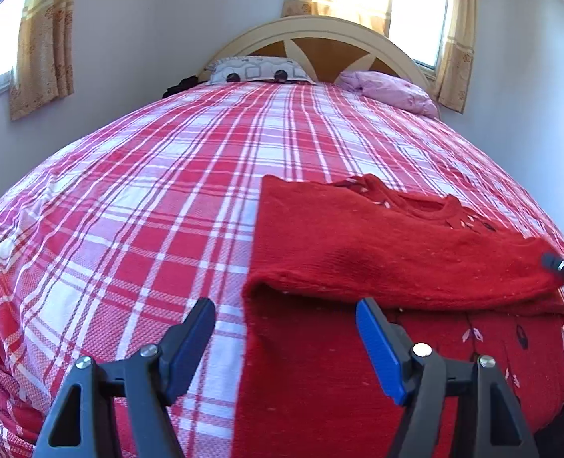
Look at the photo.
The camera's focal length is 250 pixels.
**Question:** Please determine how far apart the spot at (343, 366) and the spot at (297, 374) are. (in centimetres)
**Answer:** 2.9 centimetres

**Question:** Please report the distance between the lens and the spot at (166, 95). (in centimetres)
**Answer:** 138.0 centimetres

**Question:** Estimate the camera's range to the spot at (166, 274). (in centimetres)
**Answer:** 17.9 centimetres

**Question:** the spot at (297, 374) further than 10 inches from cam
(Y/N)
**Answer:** N

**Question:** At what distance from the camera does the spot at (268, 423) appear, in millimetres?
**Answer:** 101 millimetres

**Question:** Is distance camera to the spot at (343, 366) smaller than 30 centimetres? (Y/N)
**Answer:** Y

